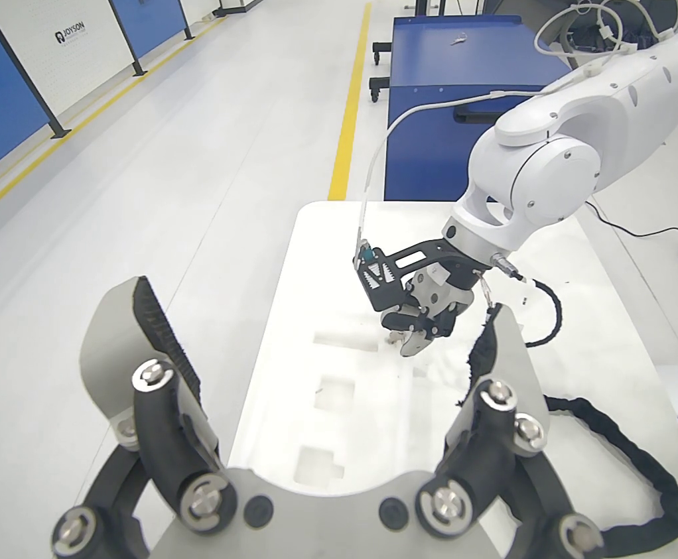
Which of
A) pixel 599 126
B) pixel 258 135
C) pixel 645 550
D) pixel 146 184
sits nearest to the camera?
pixel 599 126

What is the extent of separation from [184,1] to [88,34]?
1987 mm

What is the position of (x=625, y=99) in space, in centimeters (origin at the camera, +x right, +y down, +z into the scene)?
(23.6, -14.8, 25.3)

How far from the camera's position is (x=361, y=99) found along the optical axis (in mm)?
2518

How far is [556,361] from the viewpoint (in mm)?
467

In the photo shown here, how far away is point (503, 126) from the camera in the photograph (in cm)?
29.1

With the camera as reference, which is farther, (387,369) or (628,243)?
(628,243)

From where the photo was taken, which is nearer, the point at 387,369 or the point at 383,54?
the point at 387,369

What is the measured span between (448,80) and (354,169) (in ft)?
4.248

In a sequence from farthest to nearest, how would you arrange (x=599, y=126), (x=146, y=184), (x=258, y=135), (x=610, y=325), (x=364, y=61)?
(x=364, y=61) > (x=258, y=135) > (x=146, y=184) > (x=610, y=325) > (x=599, y=126)

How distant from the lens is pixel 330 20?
13.490 ft

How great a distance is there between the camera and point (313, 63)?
10.293ft

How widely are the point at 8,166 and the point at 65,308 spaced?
1.937m

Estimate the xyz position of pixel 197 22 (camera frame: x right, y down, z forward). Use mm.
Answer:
(-2210, -4025, 4789)

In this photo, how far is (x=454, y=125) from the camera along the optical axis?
0.677 meters

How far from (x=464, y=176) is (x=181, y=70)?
3.908 meters

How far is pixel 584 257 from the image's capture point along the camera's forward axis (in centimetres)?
59.9

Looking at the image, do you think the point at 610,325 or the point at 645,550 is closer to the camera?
the point at 645,550

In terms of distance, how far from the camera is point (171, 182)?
1962 mm

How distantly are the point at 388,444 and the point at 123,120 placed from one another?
340.6 centimetres

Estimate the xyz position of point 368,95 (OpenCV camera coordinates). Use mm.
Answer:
(237, -1476, 2569)

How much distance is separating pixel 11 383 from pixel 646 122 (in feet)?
6.123

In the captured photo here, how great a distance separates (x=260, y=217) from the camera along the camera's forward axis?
1.687m
